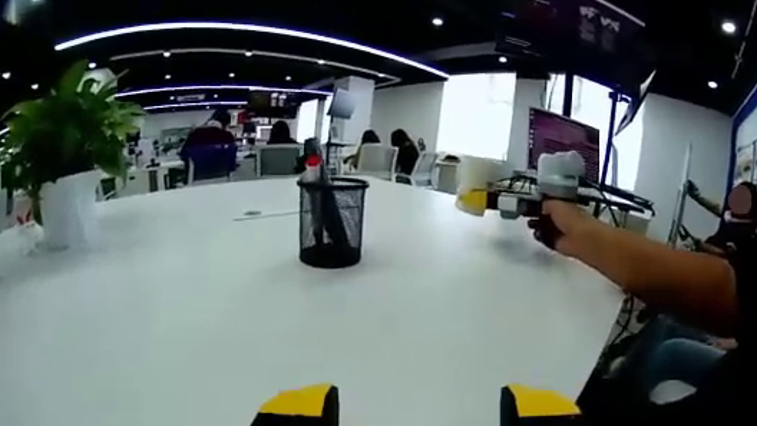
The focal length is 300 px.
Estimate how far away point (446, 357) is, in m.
0.221
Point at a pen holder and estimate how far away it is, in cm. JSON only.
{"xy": [330, 202], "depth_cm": 32.9}
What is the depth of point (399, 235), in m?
0.517
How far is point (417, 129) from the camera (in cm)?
586.1
